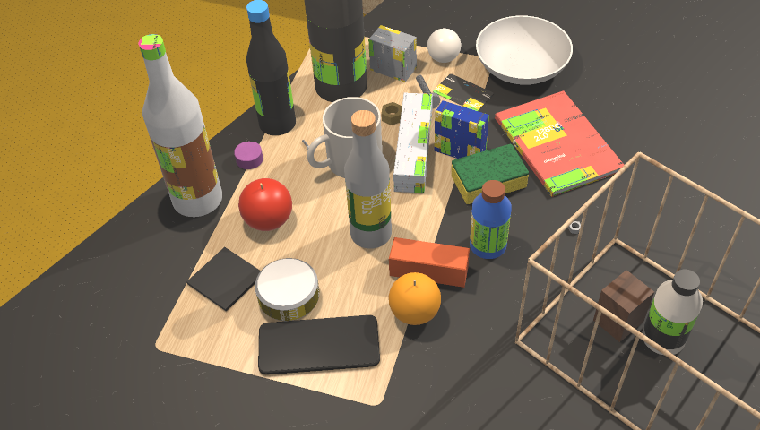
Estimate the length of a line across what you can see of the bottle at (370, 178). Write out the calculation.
Physical size: about 5.8 cm
Endpoints: (345, 181), (388, 177)
Size in pixels = sqrt((388 - 345)^2 + (181 - 177)^2) = 43 px
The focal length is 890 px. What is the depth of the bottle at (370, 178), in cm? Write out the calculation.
Distance = focal length * physical size / size in pixels = 890 * 5.8 / 43 = 120.0 cm
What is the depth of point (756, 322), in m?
1.18
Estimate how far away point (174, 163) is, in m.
1.23
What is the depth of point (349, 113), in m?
1.36
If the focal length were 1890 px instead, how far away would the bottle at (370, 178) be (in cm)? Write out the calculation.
Distance = focal length * physical size / size in pixels = 1890 * 5.8 / 43 = 254.9 cm
